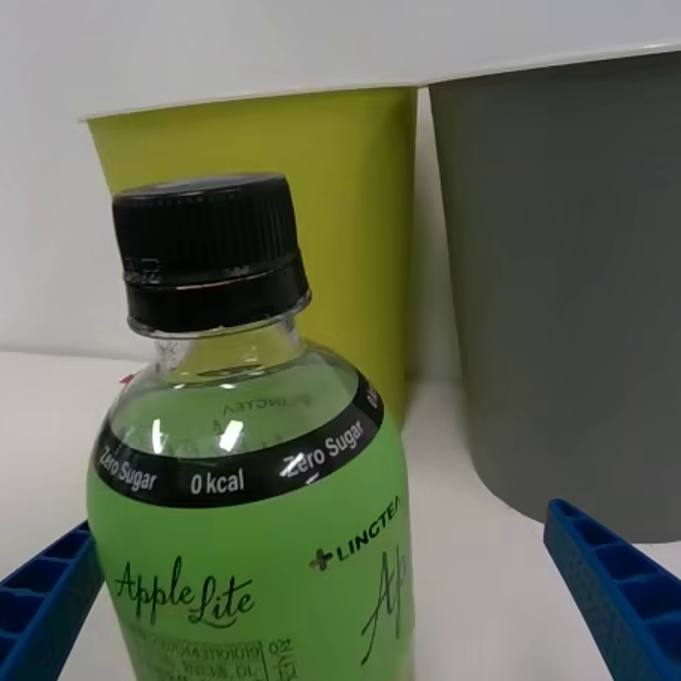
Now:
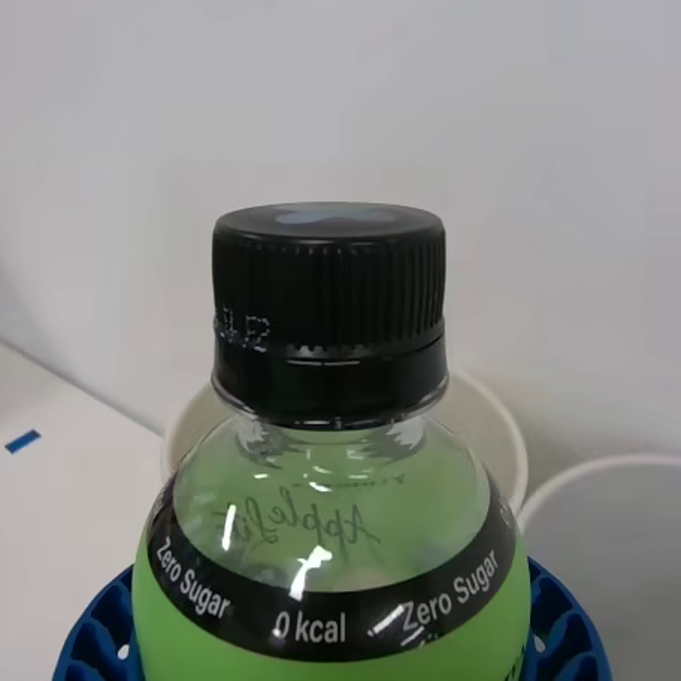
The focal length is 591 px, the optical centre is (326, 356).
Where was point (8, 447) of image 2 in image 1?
out of view
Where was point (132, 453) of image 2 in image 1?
[45, 372]
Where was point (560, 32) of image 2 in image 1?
out of view
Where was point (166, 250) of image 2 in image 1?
[55, 110]
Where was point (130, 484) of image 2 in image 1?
[48, 389]
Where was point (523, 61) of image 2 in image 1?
out of view
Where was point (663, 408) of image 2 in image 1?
[516, 25]
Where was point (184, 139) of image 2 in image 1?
out of view
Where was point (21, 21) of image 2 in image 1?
out of view
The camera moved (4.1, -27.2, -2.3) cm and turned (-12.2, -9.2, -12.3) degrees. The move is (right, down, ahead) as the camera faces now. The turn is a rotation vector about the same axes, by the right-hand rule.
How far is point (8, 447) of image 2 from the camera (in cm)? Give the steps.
In image 1: out of view, so can't triangulate
Depth by eye ≈ 64.8 cm
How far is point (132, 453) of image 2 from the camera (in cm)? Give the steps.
In image 1: (45, 372)
Lens distortion: small
Without the rotation = (45, 372) rotated by (12.2, 9.2, 12.3) degrees = (164, 200)
Disparity in y = 200 − 453 = -253 px
Pixels from centre = 200 − 356 = -156 px
Depth = (focal length × move down − pixels from centre × move ahead) ÷ disparity = (591 × (-27.2) − (-156) × (-2.3)) ÷ (-253) = (-16075.2 − 358.8) ÷ (-253) = -16434 ÷ (-253) = 65.0 cm
